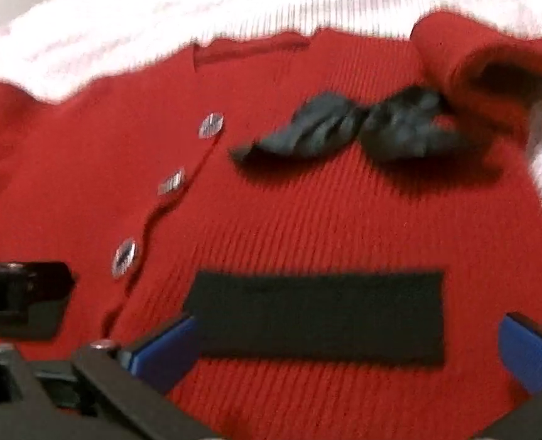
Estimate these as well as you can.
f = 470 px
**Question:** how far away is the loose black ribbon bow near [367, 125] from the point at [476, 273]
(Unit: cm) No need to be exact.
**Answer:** 12 centimetres

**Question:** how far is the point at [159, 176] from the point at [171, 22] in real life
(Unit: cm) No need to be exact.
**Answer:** 36 centimetres

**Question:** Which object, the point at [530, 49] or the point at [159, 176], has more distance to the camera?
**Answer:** the point at [159, 176]

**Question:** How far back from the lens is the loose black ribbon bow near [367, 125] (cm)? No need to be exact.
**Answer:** 27 centimetres

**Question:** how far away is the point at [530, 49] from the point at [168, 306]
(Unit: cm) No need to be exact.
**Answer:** 24 centimetres

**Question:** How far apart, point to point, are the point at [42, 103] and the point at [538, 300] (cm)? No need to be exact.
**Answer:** 50 centimetres

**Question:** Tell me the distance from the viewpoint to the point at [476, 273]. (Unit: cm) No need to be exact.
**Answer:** 18 centimetres

